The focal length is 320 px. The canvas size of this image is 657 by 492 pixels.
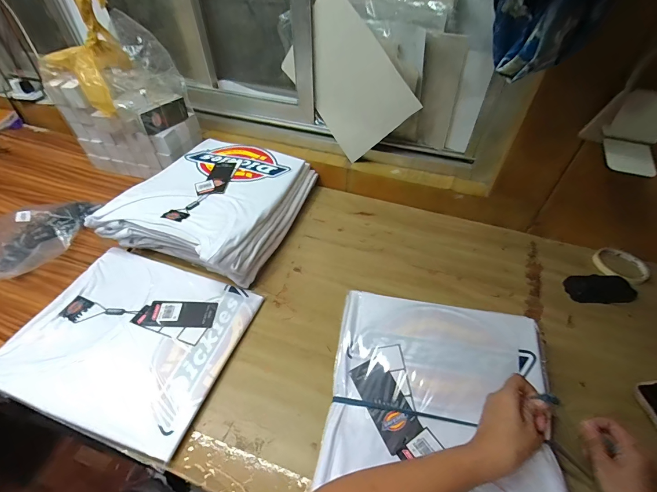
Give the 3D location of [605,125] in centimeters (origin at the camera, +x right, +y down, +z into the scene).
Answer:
(40.1, -17.4, 46.8)

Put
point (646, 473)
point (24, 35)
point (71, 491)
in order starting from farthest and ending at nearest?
1. point (71, 491)
2. point (24, 35)
3. point (646, 473)

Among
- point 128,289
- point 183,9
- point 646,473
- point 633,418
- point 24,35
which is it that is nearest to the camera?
point 646,473

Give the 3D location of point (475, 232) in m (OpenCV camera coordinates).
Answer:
(0.307, -0.028, 0.674)

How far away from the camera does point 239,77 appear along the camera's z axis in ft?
2.757

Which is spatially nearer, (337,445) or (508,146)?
(337,445)

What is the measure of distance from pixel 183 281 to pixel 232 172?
0.828ft

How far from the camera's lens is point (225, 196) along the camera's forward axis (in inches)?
24.98

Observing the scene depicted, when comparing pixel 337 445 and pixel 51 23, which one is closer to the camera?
pixel 337 445

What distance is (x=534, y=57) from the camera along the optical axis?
375 mm

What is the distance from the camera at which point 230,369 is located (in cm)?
48.3

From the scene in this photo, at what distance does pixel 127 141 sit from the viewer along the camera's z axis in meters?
0.742

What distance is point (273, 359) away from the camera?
0.495 meters

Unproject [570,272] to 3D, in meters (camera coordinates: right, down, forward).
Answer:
(0.473, 0.051, 0.629)

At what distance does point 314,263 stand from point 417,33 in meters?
0.438

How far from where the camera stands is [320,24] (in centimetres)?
62.3

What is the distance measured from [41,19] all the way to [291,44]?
647 mm

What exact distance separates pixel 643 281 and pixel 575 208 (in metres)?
0.251

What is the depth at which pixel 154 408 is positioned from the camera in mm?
428

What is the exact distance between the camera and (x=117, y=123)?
687 millimetres

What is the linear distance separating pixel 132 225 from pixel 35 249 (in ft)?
0.754

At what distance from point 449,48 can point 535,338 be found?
1.573ft

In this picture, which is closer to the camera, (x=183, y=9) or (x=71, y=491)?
(x=183, y=9)
